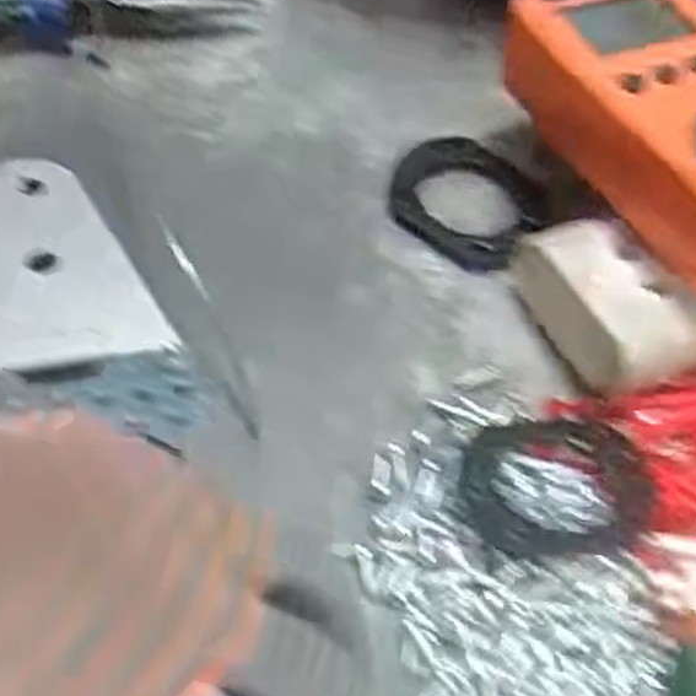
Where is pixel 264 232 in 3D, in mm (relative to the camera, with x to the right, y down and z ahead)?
(-27, -38, 336)

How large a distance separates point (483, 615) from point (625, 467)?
0.067 metres

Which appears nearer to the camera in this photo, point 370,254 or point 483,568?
point 483,568

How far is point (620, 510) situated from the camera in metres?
0.277

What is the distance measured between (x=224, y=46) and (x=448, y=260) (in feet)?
0.421

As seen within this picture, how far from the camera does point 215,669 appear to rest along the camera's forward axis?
0.153m

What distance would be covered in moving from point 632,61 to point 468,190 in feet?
0.237

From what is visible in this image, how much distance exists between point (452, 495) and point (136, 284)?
113 millimetres

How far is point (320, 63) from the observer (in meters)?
0.390

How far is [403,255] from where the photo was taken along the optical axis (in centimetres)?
34.1

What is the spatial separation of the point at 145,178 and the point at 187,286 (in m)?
0.065

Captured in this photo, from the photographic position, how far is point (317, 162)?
36.0 cm

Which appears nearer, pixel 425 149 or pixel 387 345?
pixel 387 345

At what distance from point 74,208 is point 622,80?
17.9cm

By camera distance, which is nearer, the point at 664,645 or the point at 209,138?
the point at 664,645

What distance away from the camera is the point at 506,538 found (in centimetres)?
26.8

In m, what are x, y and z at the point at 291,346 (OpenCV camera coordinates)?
(-0.018, 0.000, 0.317)

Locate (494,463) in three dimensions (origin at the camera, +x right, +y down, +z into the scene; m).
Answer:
(0.045, 0.035, 0.289)

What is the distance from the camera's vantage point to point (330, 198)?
0.352 metres

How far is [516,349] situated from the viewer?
0.323 m

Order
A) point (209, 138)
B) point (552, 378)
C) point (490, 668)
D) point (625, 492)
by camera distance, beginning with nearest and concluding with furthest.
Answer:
point (490, 668)
point (625, 492)
point (552, 378)
point (209, 138)

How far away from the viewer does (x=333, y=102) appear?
38.0 centimetres

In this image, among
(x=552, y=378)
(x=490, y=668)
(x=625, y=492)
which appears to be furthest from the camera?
(x=552, y=378)
